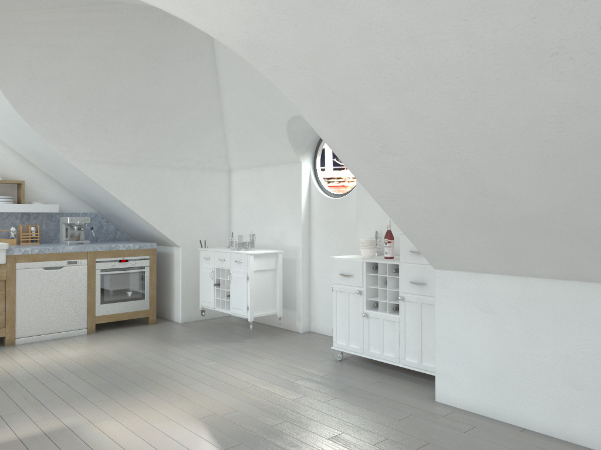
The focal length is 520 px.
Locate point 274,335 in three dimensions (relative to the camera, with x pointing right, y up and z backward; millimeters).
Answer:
(-274, -1352, -5574)

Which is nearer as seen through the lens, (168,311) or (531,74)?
(531,74)

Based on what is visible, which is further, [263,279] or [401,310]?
[263,279]

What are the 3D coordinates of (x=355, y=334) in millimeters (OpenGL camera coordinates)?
(466, -1063, -4420)

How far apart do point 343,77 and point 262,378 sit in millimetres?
2620

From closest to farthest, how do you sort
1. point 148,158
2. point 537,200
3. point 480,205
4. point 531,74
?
point 531,74, point 537,200, point 480,205, point 148,158

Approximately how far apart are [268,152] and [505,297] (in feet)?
11.1

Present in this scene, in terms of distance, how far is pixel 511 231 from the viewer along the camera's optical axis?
279cm

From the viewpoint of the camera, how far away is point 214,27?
2506mm

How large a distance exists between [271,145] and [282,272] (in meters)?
1.41

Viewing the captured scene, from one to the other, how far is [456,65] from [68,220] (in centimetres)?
511

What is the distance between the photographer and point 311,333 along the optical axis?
5684 millimetres

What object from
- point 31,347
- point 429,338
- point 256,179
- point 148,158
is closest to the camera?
point 429,338

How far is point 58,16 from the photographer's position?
12.7 ft

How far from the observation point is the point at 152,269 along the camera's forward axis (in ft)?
20.2

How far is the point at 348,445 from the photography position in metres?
2.89

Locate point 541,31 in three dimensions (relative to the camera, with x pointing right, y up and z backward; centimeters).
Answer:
(80, 60, -174)

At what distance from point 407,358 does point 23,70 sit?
3.96 metres

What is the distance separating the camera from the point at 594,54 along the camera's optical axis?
67.8 inches

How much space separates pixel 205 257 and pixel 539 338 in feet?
12.5

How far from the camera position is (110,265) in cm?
584

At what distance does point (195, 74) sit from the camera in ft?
16.9

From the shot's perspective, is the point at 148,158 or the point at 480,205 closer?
the point at 480,205
